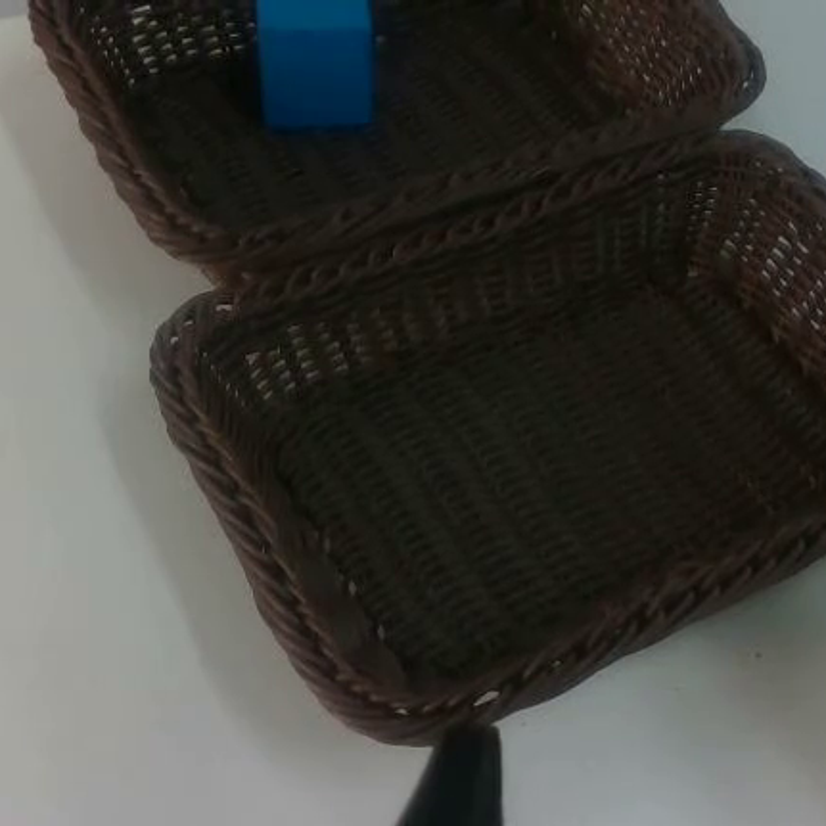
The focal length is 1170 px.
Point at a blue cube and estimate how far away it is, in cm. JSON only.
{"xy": [317, 43], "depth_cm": 52.0}
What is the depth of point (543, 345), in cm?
51.1
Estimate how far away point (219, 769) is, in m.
0.409
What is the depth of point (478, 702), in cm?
37.1
